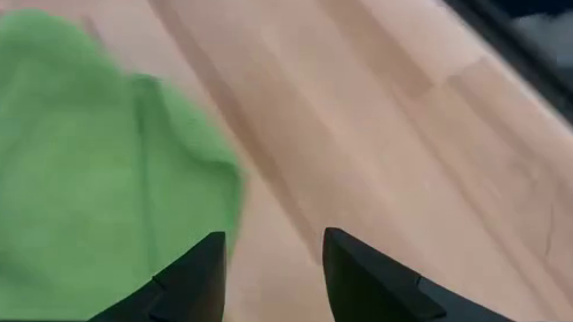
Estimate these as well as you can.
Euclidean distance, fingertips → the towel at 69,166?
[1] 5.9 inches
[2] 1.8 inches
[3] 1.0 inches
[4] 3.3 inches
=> [1] 5.9 inches
